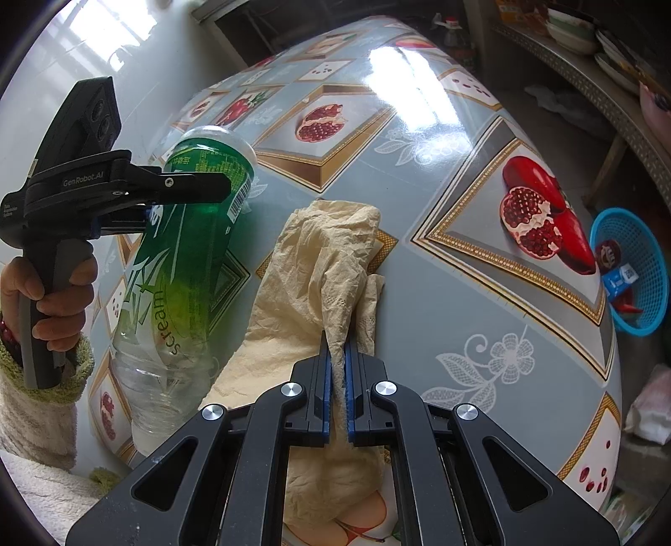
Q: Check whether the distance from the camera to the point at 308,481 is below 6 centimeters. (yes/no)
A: No.
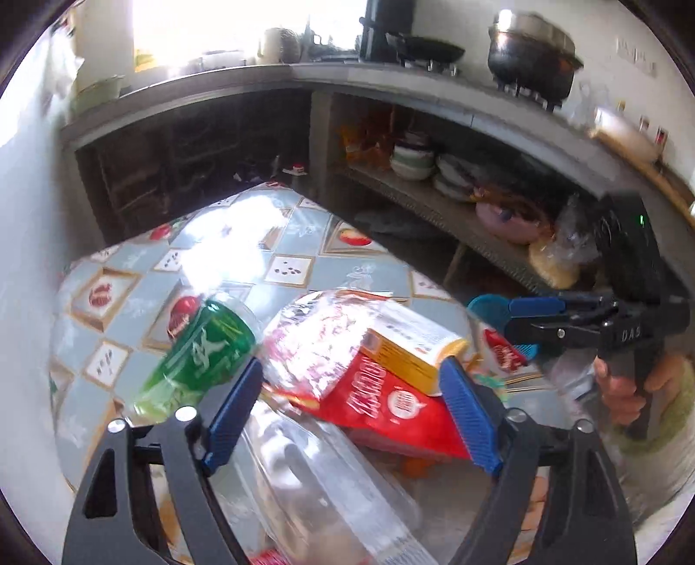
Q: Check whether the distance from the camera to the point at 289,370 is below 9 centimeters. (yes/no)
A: No.
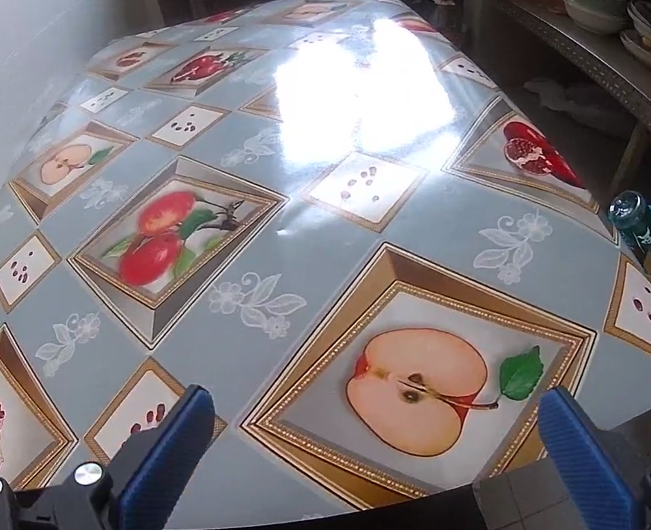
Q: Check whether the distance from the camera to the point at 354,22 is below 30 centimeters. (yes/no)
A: No.
